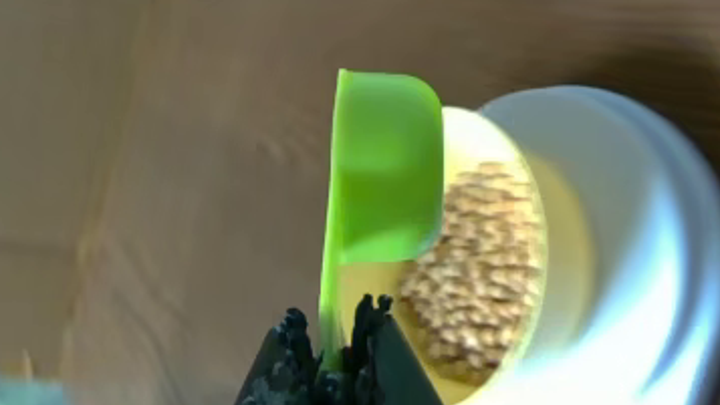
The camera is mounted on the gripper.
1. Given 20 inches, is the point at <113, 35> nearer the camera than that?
no
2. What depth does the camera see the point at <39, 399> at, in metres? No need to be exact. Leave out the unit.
1.00
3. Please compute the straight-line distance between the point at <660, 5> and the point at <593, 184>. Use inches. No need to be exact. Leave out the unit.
4
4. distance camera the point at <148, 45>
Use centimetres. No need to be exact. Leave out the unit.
88
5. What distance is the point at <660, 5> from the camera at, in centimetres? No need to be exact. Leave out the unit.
29
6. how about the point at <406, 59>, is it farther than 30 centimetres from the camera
yes
